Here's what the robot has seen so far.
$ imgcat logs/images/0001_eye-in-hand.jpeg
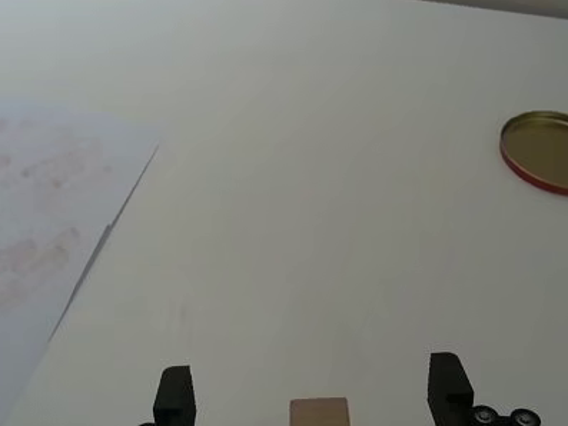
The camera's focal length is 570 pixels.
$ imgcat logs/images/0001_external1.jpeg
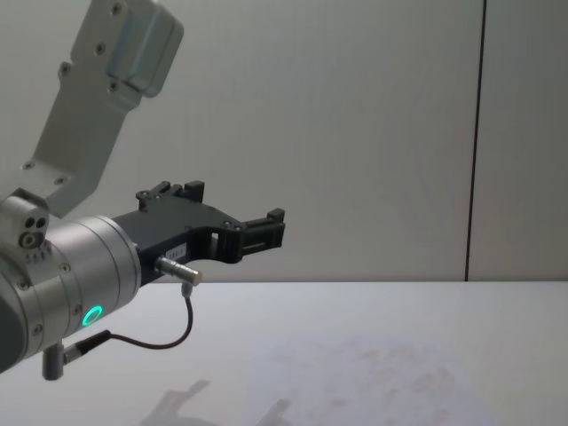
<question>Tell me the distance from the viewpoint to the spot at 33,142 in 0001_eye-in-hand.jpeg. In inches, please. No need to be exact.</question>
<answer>13 in</answer>
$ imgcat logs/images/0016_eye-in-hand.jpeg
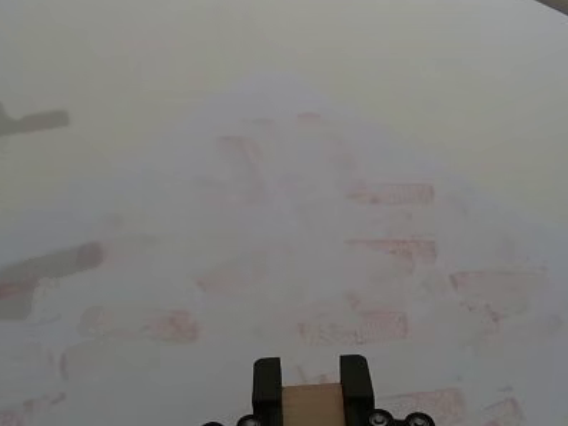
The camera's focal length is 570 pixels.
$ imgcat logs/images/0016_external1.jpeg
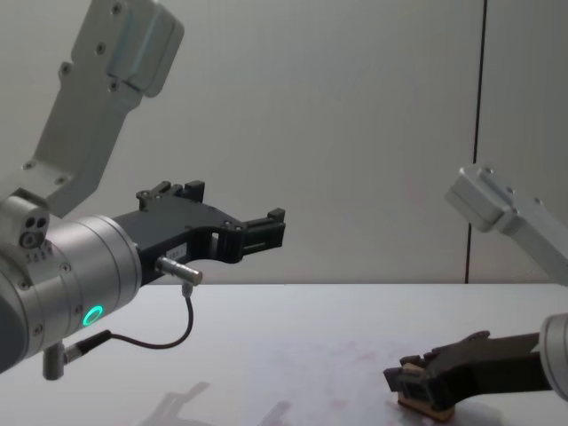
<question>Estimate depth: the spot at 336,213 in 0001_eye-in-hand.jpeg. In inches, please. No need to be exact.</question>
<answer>11 in</answer>
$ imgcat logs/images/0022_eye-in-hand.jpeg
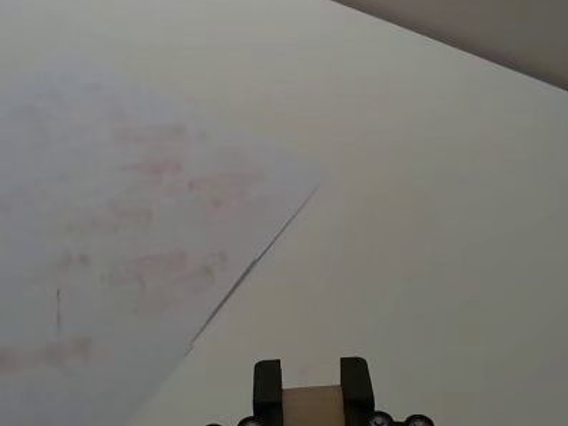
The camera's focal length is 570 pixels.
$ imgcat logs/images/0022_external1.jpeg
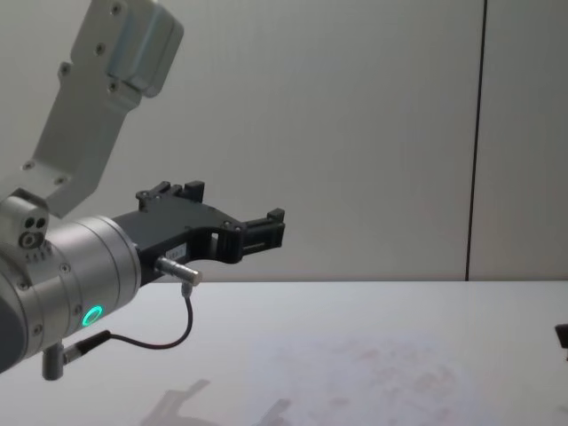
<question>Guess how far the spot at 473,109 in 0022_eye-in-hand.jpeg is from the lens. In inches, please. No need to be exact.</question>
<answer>16 in</answer>
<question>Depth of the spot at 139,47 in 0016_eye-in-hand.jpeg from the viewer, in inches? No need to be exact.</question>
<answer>12 in</answer>
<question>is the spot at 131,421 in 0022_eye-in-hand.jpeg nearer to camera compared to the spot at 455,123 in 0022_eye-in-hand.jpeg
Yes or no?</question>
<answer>yes</answer>
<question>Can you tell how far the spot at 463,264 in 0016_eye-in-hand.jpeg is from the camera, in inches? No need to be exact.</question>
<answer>9 in</answer>
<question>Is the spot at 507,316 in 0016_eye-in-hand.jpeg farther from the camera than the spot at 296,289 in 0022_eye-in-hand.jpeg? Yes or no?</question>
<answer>no</answer>
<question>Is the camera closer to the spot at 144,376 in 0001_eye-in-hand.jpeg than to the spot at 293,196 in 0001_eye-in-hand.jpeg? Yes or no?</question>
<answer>yes</answer>
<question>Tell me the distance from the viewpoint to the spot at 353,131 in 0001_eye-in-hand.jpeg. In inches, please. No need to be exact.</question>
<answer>13 in</answer>
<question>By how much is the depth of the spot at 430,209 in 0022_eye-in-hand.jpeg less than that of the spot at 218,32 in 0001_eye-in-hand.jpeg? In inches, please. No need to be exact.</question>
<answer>3 in</answer>
